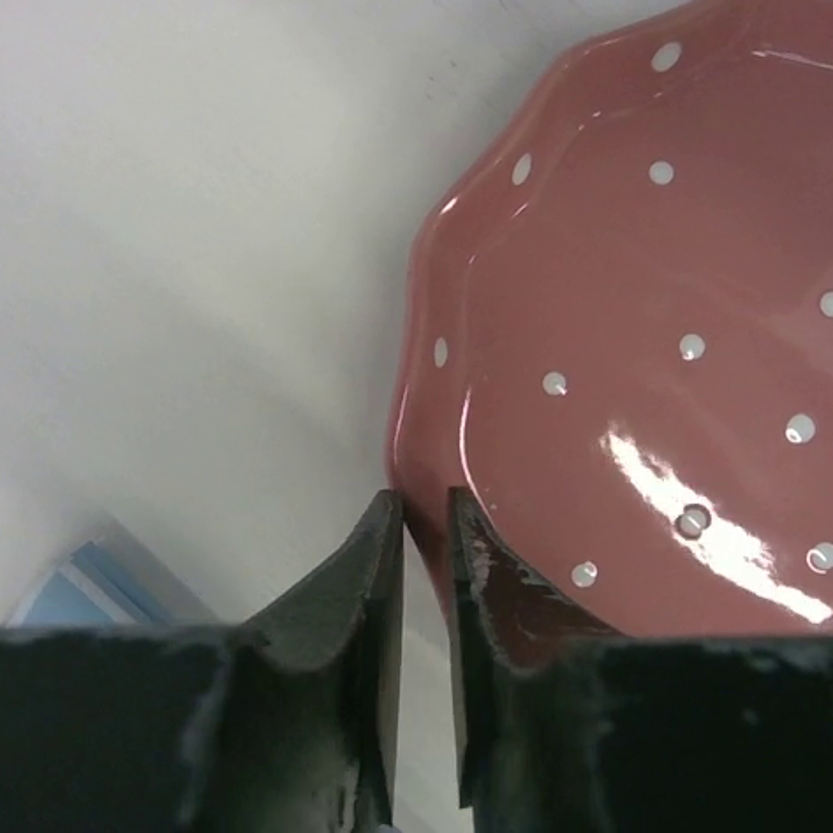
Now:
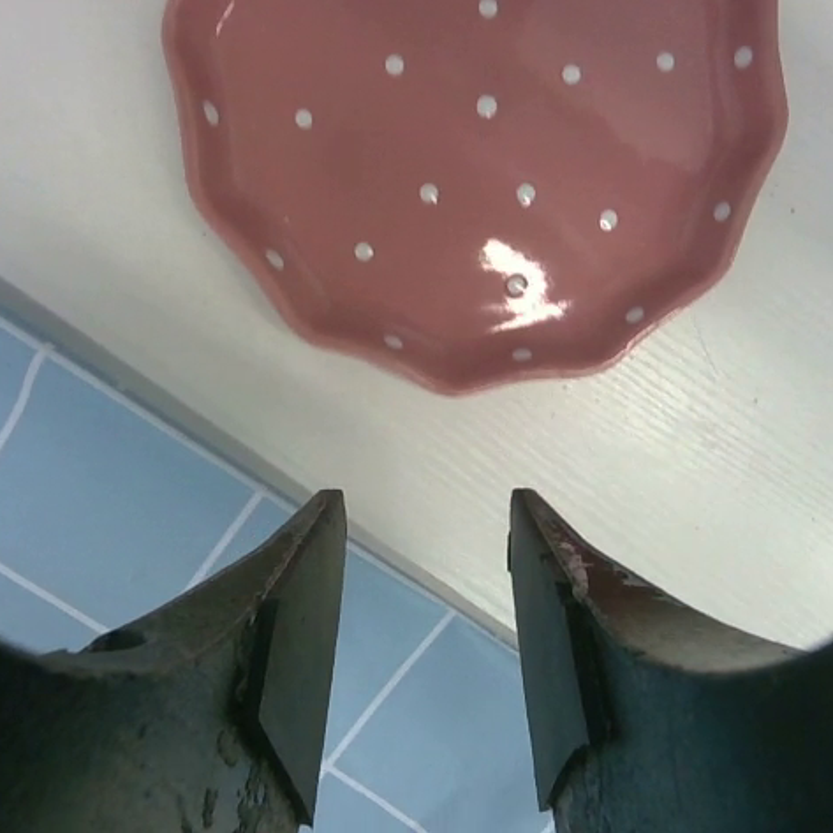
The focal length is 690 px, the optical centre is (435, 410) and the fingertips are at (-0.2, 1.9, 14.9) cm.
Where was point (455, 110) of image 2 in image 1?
[757, 423]
